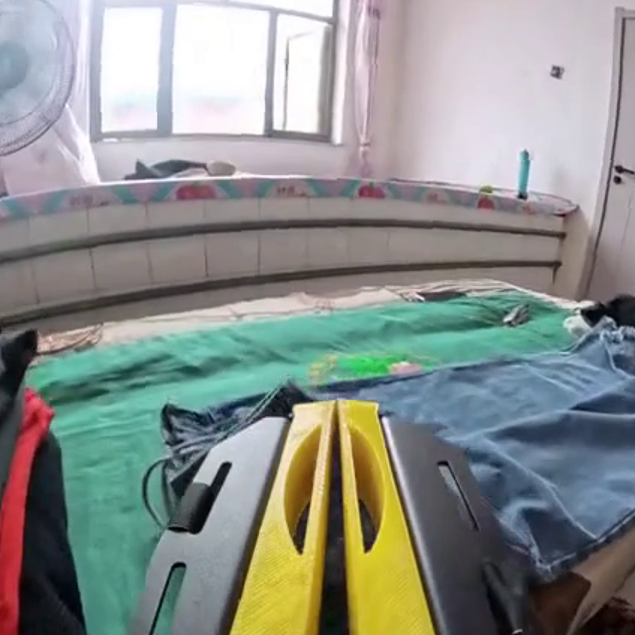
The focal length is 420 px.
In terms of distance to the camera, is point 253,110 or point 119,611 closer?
point 119,611

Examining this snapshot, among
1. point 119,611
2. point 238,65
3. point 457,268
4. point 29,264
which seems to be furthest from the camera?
point 238,65

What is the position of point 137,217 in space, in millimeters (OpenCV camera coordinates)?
(-742, -435, 1679)

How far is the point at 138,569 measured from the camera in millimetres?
381

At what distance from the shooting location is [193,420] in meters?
0.63

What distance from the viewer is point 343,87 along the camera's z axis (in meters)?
4.21

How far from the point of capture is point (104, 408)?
2.291ft

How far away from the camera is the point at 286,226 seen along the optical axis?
2016 mm

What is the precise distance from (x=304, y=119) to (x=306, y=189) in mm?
2729

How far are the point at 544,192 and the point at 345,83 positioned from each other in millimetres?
2331

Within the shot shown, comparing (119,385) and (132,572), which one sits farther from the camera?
(119,385)

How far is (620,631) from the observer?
2.540 ft

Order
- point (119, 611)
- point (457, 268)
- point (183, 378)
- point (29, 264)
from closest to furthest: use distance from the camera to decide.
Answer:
point (119, 611)
point (183, 378)
point (29, 264)
point (457, 268)

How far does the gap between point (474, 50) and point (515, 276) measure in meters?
2.32

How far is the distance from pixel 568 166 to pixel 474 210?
1214 mm

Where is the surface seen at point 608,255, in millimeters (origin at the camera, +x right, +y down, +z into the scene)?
(2169, -575, 2758)

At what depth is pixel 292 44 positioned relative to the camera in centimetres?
396.7

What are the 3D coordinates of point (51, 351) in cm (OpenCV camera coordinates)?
(-63.9, 5.2, 90.9)

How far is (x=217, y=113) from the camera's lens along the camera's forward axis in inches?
152.47

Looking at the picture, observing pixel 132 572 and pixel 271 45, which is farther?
pixel 271 45

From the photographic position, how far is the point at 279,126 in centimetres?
419.2

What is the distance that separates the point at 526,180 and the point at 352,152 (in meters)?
1.96

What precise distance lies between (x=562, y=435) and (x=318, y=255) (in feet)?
5.49
